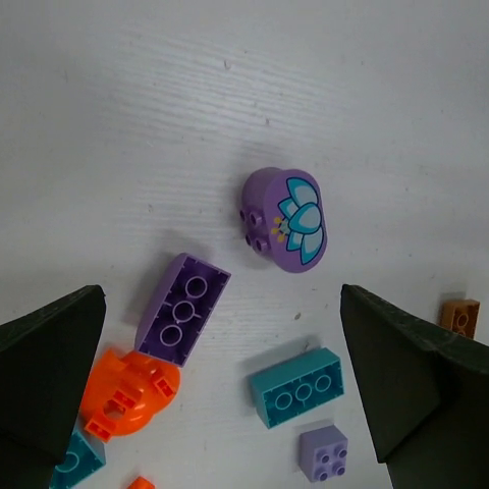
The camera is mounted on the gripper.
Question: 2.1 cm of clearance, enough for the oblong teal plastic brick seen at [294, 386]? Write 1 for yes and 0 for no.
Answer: 0

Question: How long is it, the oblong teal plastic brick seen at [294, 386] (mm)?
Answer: about 67 mm

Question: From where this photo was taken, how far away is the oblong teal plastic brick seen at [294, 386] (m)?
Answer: about 0.277 m

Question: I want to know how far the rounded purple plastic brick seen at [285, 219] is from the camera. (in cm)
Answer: about 23.2 cm

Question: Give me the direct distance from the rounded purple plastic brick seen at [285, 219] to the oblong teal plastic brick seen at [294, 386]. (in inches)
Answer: about 4.8 in

